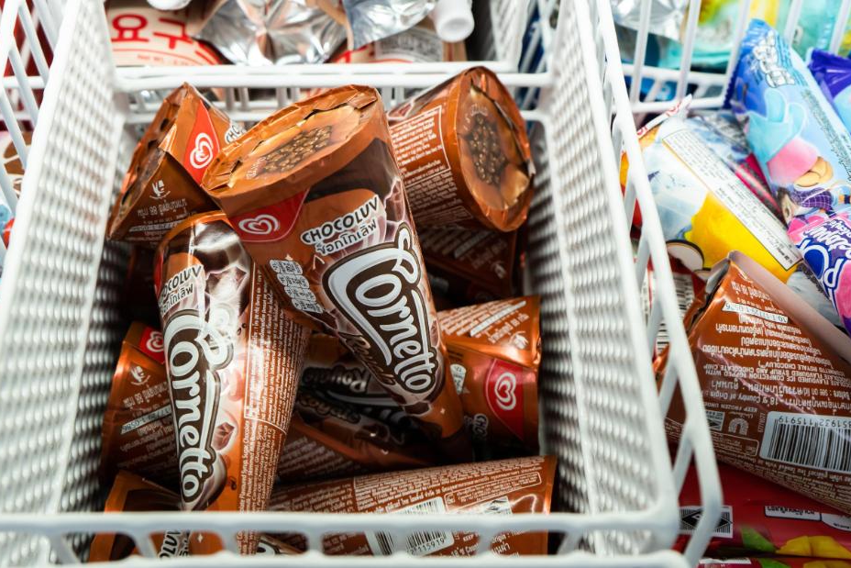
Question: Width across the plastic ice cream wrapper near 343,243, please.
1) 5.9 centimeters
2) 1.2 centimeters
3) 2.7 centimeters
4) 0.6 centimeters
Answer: 1

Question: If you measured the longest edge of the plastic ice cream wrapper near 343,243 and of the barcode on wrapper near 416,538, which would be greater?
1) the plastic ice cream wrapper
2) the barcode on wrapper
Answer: 1

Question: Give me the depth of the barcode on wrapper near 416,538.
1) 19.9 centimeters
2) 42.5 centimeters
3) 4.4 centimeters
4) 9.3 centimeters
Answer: 2

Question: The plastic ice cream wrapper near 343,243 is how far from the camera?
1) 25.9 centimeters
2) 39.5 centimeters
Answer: 2

